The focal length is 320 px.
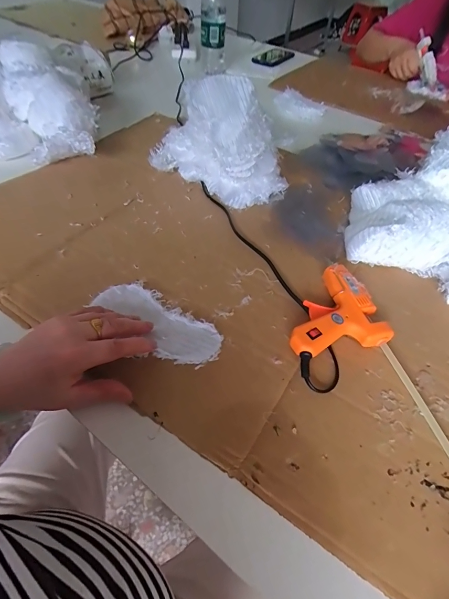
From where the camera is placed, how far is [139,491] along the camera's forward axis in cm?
95.7

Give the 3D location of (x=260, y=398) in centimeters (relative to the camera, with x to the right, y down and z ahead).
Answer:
(3.6, 9.8, 32.3)

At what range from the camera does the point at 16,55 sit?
651 millimetres

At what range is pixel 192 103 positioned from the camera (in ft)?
1.556

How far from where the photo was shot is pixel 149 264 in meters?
0.438

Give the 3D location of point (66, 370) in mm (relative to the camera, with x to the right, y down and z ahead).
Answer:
(-139, 62, 286)

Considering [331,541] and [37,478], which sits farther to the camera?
[37,478]

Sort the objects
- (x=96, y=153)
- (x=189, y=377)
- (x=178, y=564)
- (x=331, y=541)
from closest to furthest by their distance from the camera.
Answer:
(x=331, y=541)
(x=189, y=377)
(x=178, y=564)
(x=96, y=153)

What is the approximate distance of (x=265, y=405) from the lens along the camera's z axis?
319 millimetres

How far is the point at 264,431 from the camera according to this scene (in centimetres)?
30.6

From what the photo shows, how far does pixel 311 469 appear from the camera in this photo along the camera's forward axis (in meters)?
0.287

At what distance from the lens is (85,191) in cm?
54.2

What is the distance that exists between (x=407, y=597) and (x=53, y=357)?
1.093 ft

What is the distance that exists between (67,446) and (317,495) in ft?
1.200

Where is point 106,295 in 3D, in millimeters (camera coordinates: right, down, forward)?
(-142, -5, 390)

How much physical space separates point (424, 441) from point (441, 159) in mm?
399

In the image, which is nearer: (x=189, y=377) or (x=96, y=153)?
(x=189, y=377)

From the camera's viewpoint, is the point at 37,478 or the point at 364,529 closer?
the point at 364,529

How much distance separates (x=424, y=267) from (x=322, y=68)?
93.2cm

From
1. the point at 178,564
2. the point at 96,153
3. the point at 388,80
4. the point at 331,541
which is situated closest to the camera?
the point at 331,541

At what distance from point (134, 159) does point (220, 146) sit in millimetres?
201

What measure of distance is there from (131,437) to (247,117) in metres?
0.444

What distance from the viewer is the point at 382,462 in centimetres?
29.2
